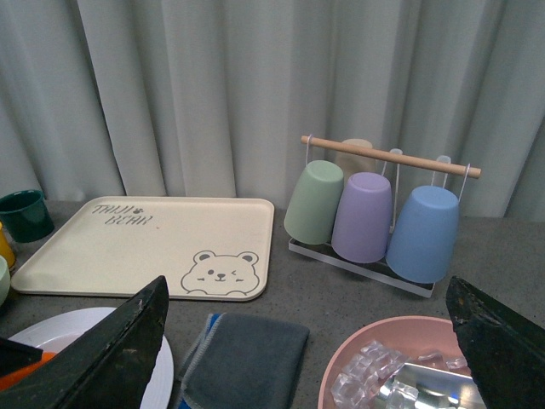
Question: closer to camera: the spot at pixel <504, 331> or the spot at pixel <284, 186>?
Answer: the spot at pixel <504, 331>

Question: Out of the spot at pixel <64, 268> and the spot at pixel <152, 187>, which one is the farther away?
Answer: the spot at pixel <152, 187>

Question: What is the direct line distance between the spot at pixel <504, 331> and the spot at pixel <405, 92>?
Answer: 599 mm

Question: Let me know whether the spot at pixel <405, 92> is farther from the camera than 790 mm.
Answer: no

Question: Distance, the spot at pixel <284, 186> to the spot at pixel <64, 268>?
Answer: 401 mm

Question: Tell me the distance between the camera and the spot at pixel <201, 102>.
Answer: 575 mm

